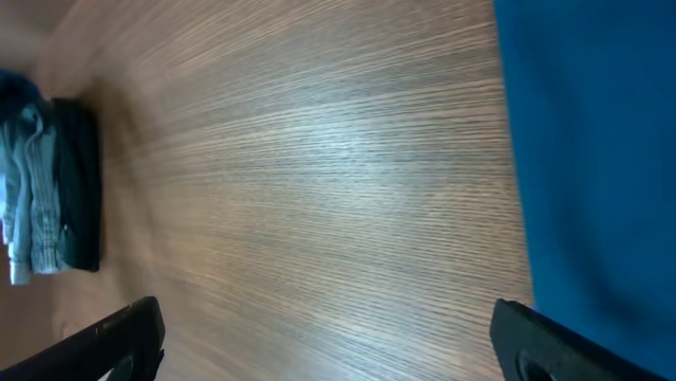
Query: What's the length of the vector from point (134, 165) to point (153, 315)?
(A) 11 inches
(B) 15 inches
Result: B
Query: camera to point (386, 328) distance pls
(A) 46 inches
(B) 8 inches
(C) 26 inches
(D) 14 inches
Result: B
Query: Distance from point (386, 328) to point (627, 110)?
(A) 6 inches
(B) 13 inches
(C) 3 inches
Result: A
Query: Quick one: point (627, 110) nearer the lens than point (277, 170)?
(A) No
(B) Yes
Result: B
